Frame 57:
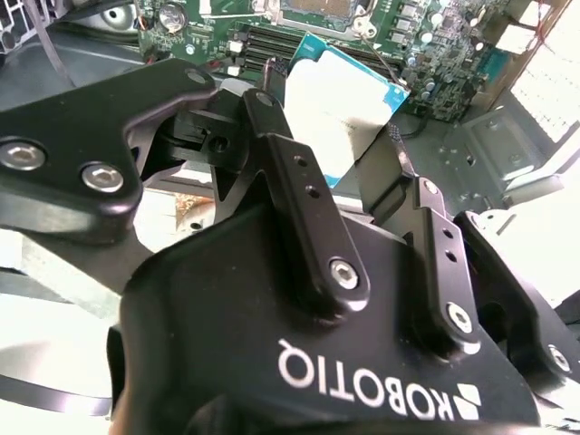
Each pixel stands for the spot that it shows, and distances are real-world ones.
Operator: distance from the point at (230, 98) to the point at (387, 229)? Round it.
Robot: 6 cm
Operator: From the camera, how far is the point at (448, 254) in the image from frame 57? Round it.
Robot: 8 cm
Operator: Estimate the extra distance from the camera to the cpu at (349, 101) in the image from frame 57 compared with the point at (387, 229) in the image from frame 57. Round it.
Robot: 2 cm
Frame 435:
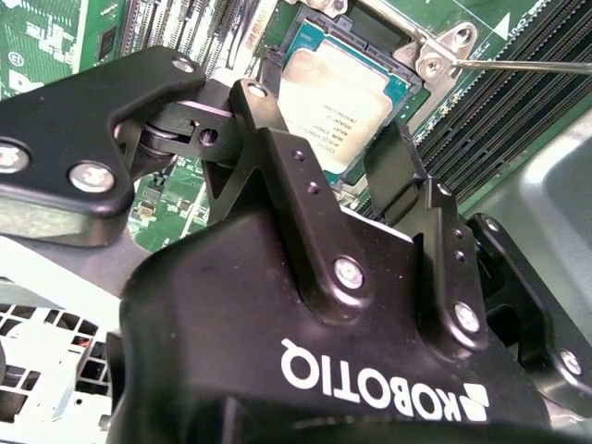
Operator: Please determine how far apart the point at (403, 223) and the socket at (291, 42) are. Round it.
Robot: 7 cm
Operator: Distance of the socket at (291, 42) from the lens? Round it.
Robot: 13 cm
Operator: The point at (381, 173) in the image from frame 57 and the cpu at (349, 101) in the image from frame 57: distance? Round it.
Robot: 3 cm
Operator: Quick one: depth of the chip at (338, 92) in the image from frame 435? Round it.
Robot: 13 cm
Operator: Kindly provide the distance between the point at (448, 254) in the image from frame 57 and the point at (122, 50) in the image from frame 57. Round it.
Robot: 34 cm
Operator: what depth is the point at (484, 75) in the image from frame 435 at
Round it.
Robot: 13 cm
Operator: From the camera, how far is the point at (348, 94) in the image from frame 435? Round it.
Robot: 14 cm
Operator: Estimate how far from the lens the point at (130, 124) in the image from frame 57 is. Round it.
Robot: 7 cm
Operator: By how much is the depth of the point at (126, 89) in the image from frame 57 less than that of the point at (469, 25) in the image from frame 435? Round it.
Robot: 4 cm
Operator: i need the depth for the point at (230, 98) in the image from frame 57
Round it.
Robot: 11 cm
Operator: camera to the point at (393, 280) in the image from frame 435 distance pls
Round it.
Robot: 7 cm
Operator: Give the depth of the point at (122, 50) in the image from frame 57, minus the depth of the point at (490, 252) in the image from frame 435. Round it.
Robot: 22 cm
